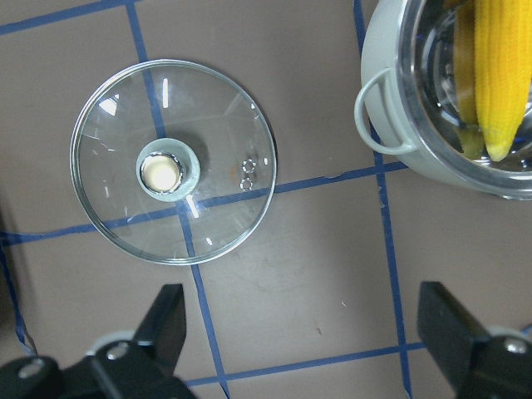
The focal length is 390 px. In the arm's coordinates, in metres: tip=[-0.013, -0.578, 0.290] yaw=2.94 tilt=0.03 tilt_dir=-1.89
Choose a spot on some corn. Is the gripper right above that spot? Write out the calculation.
Corn: pixel (503, 27)
Spot straight below the gripper: (287, 185)
Offset right in the image ≈ 0.190 m
Offset up in the image ≈ 0.151 m
Image right, in the arm's axes = (cos(yaw), sin(yaw)) = (cos(2.94), sin(2.94)) = (-0.980, 0.200)
Image up, in the arm's axes = (-sin(yaw), cos(yaw)) = (-0.200, -0.980)
Move = offset right * image right + offset up * image up = 0.190 * (-0.980, 0.200) + 0.151 * (-0.200, -0.980) = (-0.216, -0.110) m
New position = tip + move = (-0.013, -0.578) + (-0.216, -0.110) = (-0.229, -0.688) m
Length of the move = sqrt((-0.216)^2 + (-0.110)^2) = 0.242 m
Lined up (within 0.02 m)? 0.242 >= 0.02, so no
